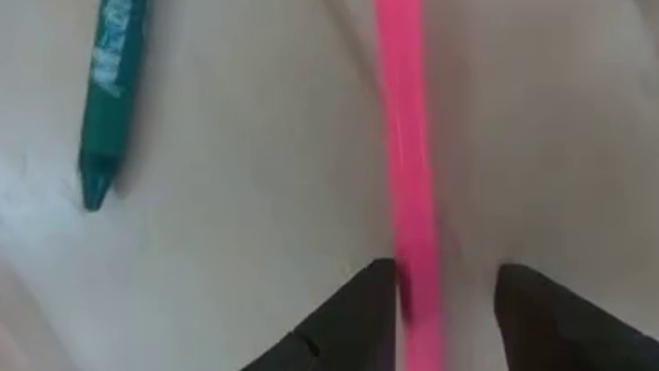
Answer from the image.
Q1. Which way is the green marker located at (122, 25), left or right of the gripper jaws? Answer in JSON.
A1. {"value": "left"}

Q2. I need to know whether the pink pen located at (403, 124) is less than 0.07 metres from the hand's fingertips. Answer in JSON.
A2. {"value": true}

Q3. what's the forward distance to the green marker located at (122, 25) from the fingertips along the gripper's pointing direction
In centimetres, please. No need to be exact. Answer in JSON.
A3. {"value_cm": 1}

